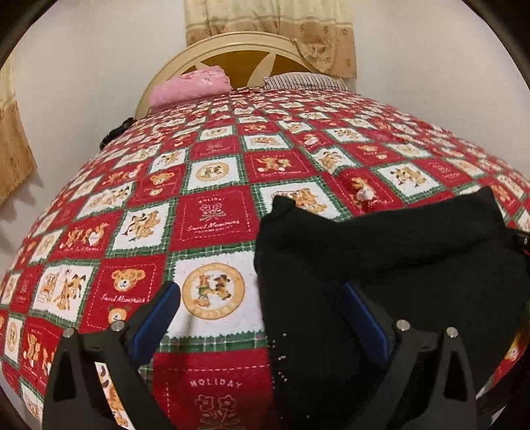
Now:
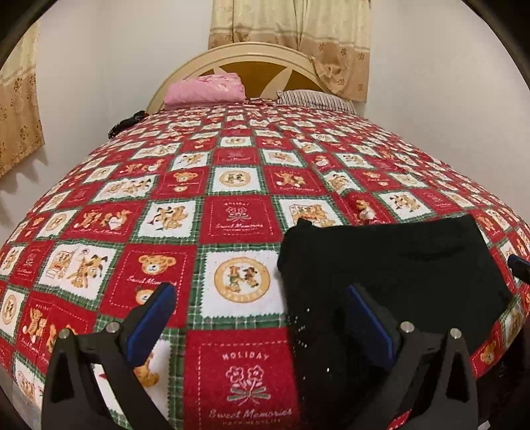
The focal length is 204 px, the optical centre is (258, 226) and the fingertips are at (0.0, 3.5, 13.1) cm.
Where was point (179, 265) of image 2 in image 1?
[148, 278]
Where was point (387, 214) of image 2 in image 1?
[389, 192]
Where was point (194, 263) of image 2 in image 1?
[162, 275]
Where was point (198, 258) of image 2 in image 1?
[167, 269]
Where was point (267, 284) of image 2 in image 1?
[241, 295]
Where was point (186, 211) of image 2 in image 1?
[159, 216]
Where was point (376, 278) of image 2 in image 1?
[374, 271]
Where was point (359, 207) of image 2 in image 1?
[356, 186]
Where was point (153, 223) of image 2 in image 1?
[127, 234]
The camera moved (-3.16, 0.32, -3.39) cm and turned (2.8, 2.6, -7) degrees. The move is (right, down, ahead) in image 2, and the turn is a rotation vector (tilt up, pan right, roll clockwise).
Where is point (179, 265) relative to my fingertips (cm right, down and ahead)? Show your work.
In image 1: (148, 278)
Lens distortion: too large to triangulate
Estimated depth ≈ 17.9 cm
Right of the camera ≈ -7.4 cm
Down from the camera ≈ 3.6 cm
From the fingertips = (right, down, depth) − fingertips = (-7.4, 3.6, 17.9) − (0.0, 3.5, 13.1) = (-7.4, 0.1, 4.8) cm
If I closed now, would that point be between the fingertips? no
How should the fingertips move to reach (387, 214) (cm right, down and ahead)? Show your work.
In image 1: (389, 192)
Lens distortion: too large to triangulate
Estimated depth ≈ 23.9 cm
Right of the camera ≈ 17.7 cm
Down from the camera ≈ -1.6 cm
From the fingertips = (right, down, depth) − fingertips = (17.7, -1.6, 23.9) − (0.0, 3.5, 13.1) = (17.7, -5.1, 10.8) cm
If I closed now, would that point be between the fingertips? no
